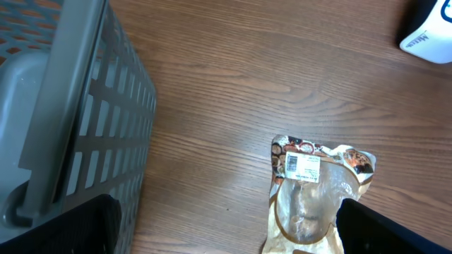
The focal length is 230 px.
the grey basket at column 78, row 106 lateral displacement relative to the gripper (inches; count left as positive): 2.7
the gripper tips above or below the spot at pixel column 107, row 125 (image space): below
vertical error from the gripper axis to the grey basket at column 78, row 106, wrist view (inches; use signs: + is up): 1.4
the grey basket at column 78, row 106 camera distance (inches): 4.2
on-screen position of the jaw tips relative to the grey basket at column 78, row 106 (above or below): below
